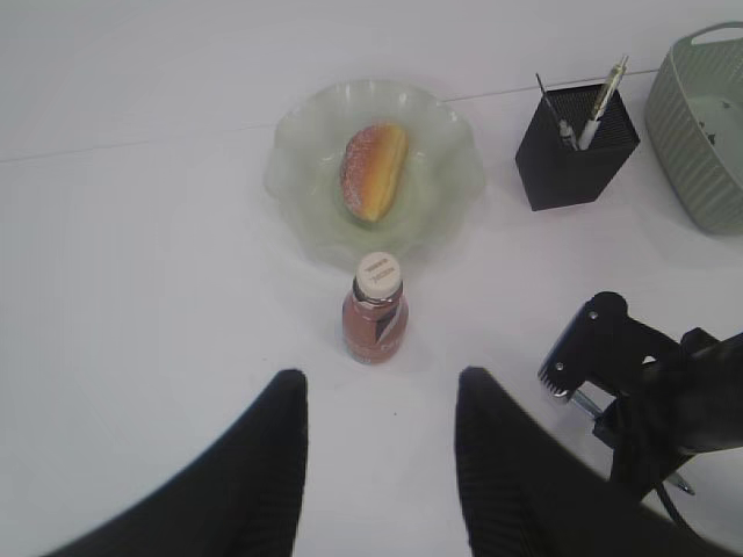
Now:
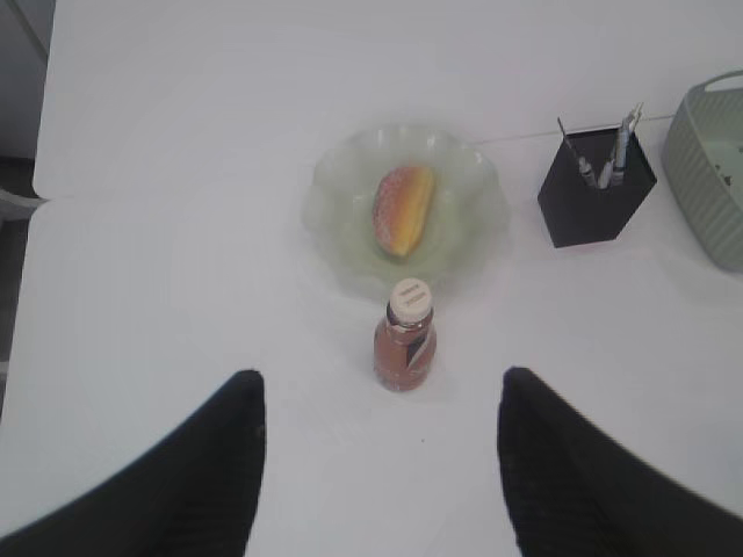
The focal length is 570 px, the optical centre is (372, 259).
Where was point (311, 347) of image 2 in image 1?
[277, 320]
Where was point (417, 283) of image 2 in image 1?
[385, 257]
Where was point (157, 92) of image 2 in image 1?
[105, 43]
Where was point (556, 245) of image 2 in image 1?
[534, 208]
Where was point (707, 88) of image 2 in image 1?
[694, 41]
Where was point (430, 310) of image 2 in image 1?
[399, 284]
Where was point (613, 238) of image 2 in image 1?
[593, 200]
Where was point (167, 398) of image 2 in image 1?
[124, 377]
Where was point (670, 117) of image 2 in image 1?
[654, 71]
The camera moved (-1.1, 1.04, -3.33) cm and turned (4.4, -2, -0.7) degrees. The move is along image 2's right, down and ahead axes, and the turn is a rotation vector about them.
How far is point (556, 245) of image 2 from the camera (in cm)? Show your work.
In image 1: (534, 208)
Lens distortion: small
Corrected for the turn = (534, 208) rotated by (-4.4, 2, 0.7) degrees = (555, 254)
Shift in y = 254 − 245 = 9 px, too small to triangulate
Estimated depth ≈ 64.4 cm
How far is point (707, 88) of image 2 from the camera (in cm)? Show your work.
In image 1: (694, 41)
Lens distortion: small
Corrected for the turn = (694, 41) rotated by (-4.4, 2, 0.7) degrees = (714, 90)
Shift in x = 714 − 707 = 7 px, too small to triangulate
Estimated depth ≈ 66.4 cm
